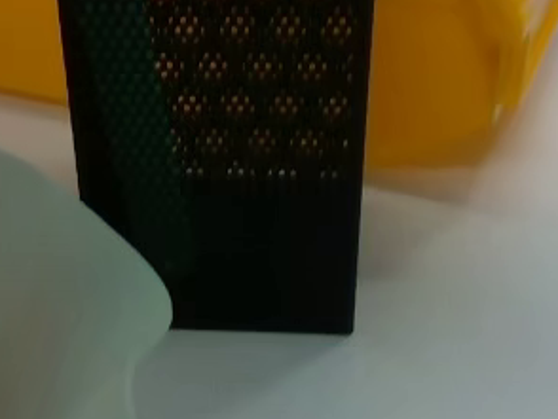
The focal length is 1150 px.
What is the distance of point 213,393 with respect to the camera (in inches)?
11.43

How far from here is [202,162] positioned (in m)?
0.28

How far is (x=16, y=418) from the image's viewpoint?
257 millimetres

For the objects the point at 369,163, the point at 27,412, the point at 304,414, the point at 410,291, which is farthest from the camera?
the point at 369,163

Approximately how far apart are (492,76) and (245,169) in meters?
0.10

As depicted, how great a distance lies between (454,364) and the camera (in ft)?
0.99

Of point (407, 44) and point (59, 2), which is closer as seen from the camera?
point (59, 2)

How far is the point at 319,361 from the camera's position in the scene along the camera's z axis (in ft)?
0.99

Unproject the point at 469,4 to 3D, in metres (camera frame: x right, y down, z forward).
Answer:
(0.052, -0.057, 0.333)

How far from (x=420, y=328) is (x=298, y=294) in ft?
0.12

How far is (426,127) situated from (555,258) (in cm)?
5.7

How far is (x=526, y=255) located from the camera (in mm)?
344

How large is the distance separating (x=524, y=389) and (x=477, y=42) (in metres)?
0.10

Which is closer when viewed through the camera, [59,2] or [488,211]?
[59,2]

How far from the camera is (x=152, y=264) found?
29.8 cm

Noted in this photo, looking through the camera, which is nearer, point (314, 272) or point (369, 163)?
point (314, 272)

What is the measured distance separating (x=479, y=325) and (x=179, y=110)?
0.339 ft

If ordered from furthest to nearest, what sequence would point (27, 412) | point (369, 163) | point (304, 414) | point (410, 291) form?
point (369, 163)
point (410, 291)
point (304, 414)
point (27, 412)

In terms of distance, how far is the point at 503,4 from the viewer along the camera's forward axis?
329 millimetres

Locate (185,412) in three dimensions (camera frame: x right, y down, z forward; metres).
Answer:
(-0.023, 0.051, 0.284)

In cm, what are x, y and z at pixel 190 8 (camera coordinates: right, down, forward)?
(-2.0, -4.5, 26.1)

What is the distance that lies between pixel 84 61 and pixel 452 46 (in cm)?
12.2

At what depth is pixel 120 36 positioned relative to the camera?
264 mm
